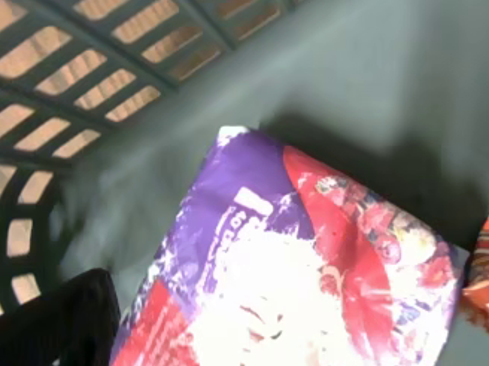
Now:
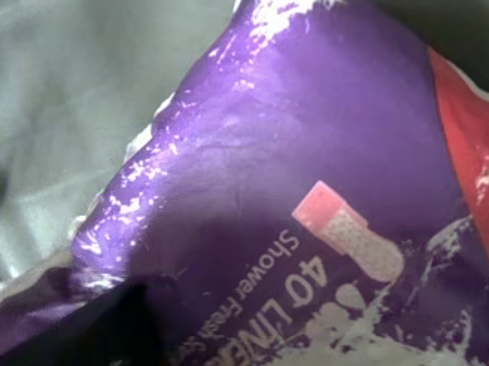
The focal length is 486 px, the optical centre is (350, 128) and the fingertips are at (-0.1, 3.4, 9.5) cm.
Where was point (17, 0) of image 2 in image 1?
[119, 169]
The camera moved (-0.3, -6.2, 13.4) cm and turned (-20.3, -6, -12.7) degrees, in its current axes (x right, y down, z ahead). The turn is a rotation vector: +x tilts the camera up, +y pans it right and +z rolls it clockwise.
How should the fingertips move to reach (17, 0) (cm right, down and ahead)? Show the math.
Match in image 1: (119, 169)
Lens distortion: small
Corrected for the turn = (119, 169) rotated by (20.3, 6, 12.7) degrees = (185, -51)
Shift in x = 185 - 17 = 168 px
Pixels from centre = 185 - 350 = -165 px
Depth = (focal length * move right - pixels from centre * move ahead) / shift = (486 * (-0.3) - (-165) * 13.4) / 168 = (-145.8 - (-2211)) / 168 = 2065.2 / 168 = 12.3 cm
Right of the camera = (x - centre x) * depth / focal length = (17 - 350) * 12.3 / 486 = -8.4 cm
Down from the camera = (y - centre y) * depth / focal length = (0 - 128) * 12.3 / 486 = -3.2 cm
From the fingertips = (right, down, depth) - fingertips = (-8.4, -3.2, 12.3) - (-0.1, 3.4, 9.5) = (-8.3, -6.6, 2.8) cm
If I closed now, would that point be between the fingertips? no
